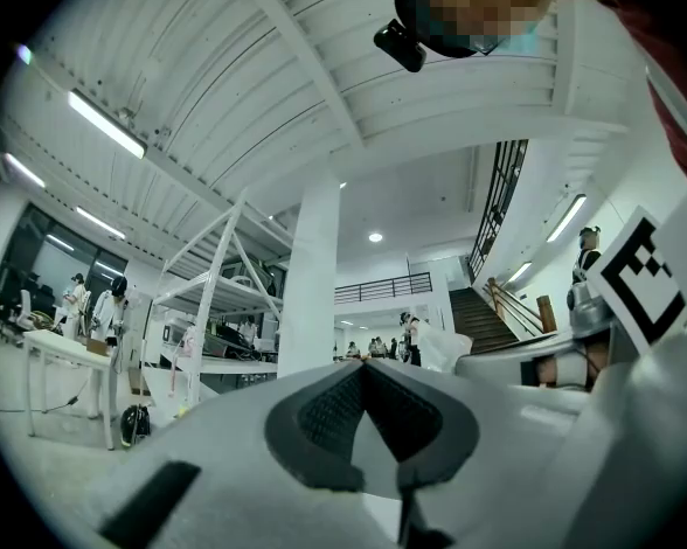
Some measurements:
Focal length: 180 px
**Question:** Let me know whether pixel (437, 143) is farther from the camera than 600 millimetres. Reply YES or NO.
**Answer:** YES

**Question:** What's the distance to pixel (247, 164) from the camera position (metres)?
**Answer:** I'd say 1.702 metres.

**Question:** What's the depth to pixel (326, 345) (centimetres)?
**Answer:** Maybe 99.5 centimetres.

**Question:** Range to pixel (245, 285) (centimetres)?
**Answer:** Approximately 96.8 centimetres.

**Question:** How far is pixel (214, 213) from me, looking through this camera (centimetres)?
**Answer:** About 215.6 centimetres.

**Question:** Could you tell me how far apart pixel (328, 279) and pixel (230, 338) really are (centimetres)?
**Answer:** roughly 86.1 centimetres

